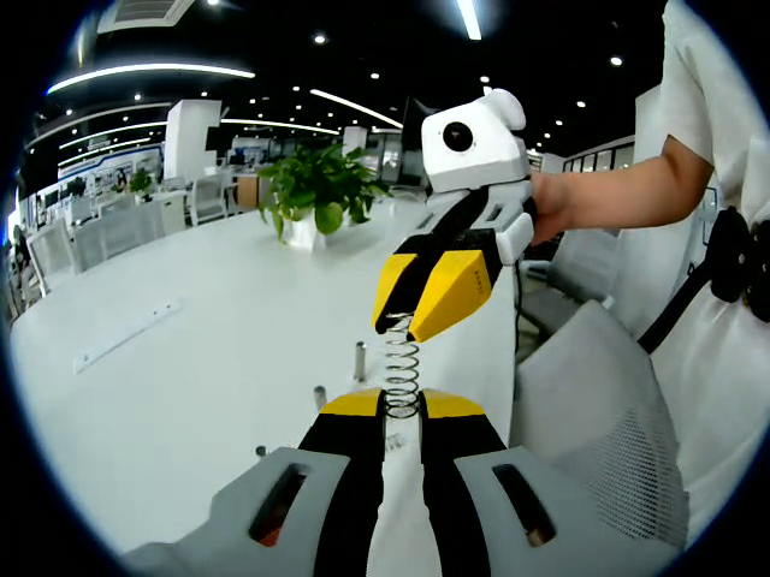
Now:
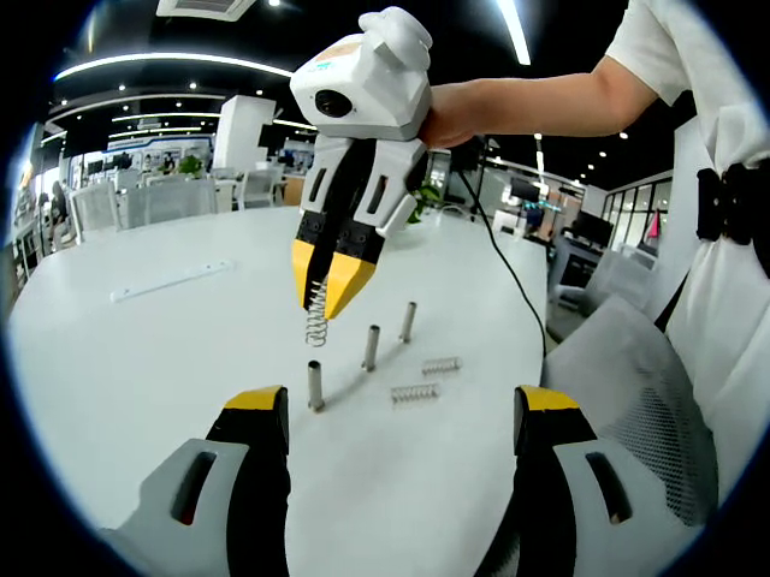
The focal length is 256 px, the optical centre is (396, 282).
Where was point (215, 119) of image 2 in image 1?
[163, 127]
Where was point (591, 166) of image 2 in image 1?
[547, 135]
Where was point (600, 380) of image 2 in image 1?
[579, 402]
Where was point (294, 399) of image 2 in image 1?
hidden
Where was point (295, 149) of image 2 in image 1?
[245, 146]
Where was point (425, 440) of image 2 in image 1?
[395, 493]
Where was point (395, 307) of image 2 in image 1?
[349, 333]
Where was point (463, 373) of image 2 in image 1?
hidden
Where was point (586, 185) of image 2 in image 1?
[543, 153]
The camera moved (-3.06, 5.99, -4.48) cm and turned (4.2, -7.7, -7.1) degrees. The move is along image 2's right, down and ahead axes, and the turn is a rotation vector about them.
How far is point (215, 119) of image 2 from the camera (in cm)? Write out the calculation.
Match in image 1: (163, 127)
Lens distortion: too large to triangulate
Depth by eye ≈ 412.6 cm
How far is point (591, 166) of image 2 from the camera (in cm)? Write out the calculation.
Match in image 1: (547, 135)
Lens distortion: too large to triangulate
Depth by eye ≈ 427.0 cm
